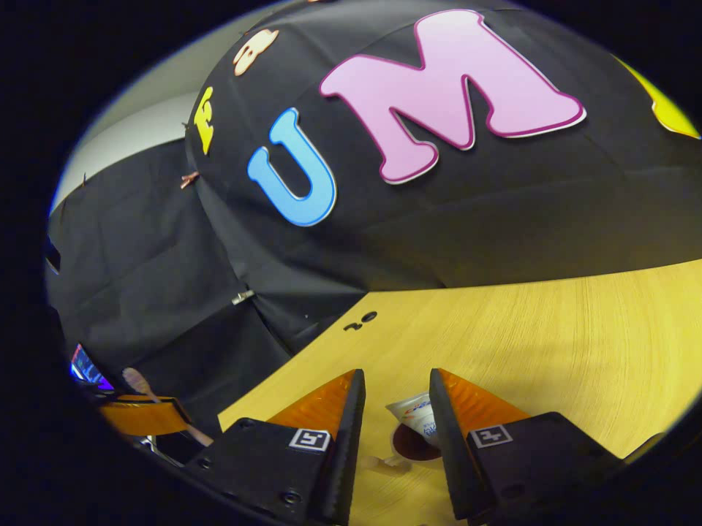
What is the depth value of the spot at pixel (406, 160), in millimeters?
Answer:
352
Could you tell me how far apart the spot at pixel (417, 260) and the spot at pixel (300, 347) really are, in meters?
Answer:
0.739
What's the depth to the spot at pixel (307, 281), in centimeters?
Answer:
89.2
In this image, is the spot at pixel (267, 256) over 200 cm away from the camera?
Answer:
nope
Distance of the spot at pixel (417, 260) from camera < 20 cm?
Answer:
nope
